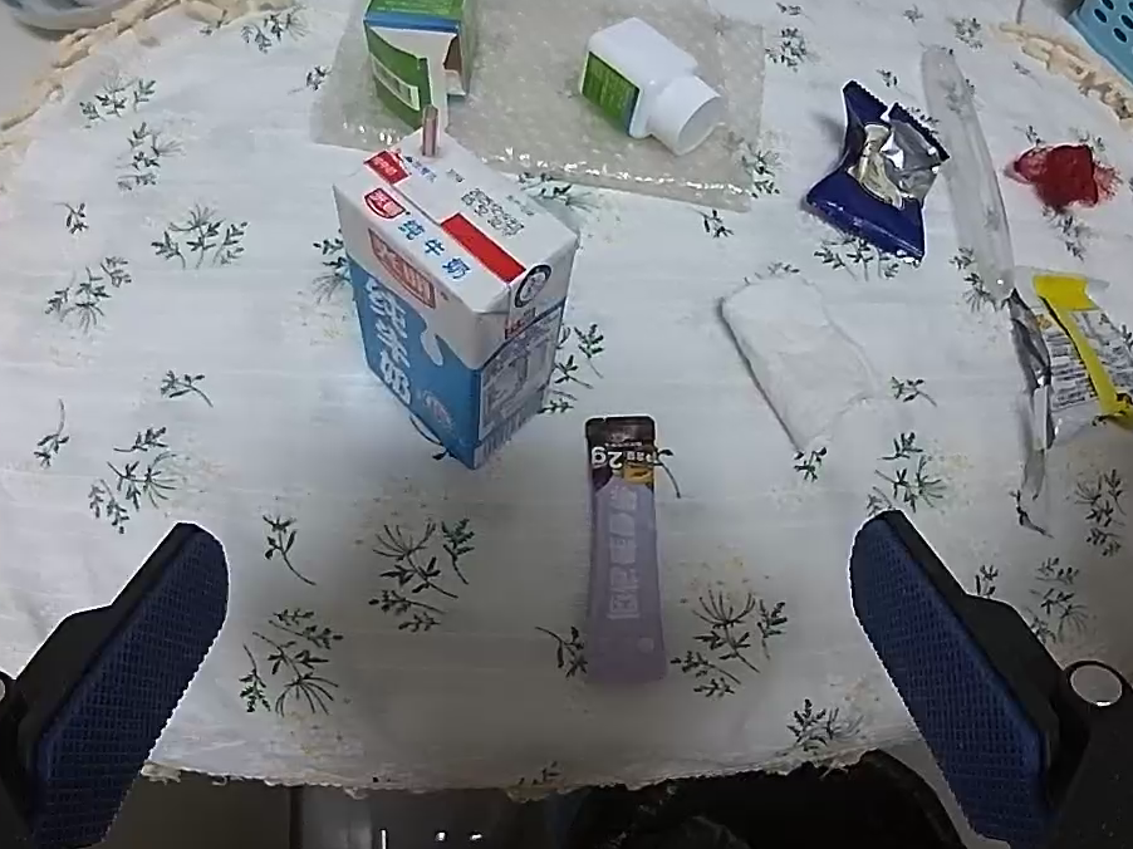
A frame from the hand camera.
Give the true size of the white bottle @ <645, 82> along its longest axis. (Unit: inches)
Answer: 3.0 inches.
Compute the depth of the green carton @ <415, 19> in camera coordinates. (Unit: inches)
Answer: 13.8 inches.
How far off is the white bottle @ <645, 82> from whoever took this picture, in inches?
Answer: 14.0 inches.
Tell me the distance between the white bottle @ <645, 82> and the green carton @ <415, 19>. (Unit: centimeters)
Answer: 11.5 centimeters.
